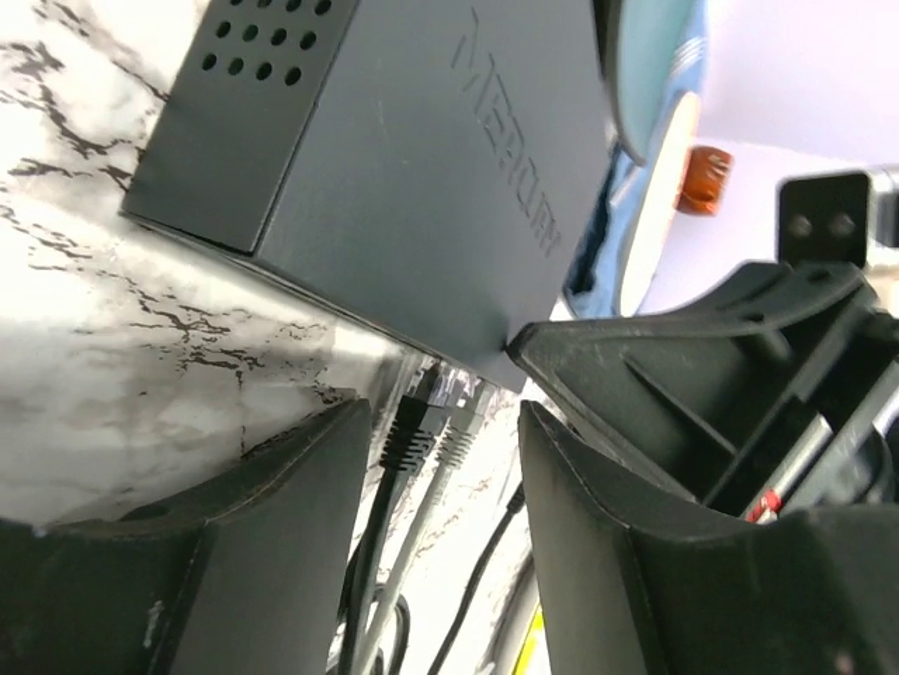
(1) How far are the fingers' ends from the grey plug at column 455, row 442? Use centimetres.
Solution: around 4.7 centimetres
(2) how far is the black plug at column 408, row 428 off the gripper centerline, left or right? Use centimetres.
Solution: left 0.6 centimetres
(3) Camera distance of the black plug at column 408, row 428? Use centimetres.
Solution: around 15.5 centimetres
